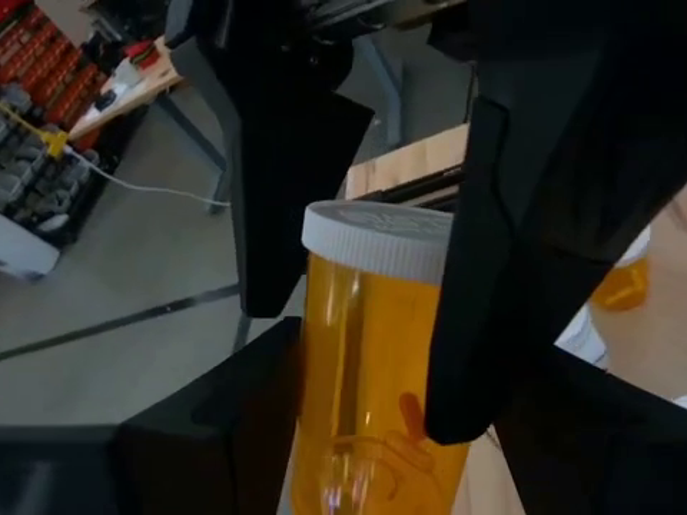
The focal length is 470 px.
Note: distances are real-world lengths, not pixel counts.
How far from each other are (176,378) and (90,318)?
1101 mm

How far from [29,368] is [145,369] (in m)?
1.151

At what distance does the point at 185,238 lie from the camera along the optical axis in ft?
9.415

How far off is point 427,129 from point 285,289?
2282 mm

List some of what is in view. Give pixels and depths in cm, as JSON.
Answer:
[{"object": "orange bottle", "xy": [374, 374], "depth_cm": 8.4}]

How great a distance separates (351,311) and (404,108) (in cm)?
256.7

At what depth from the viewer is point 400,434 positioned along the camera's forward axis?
0.086m

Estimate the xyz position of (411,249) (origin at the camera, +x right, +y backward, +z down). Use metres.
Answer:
(0.011, -0.075, -0.001)

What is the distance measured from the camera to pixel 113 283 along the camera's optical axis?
9.781 ft

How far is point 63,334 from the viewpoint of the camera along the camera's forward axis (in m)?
2.909

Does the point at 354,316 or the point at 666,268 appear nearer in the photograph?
the point at 354,316

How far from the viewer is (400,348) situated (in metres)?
0.082

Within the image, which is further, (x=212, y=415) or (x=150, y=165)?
(x=150, y=165)

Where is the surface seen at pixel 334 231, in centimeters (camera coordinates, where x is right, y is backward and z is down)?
(-0.2, -8.2, -0.5)

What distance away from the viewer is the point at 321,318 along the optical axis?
0.288 feet

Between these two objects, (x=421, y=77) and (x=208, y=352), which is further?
(x=421, y=77)

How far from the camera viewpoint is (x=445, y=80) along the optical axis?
246.1 centimetres

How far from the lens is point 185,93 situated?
4.349 meters
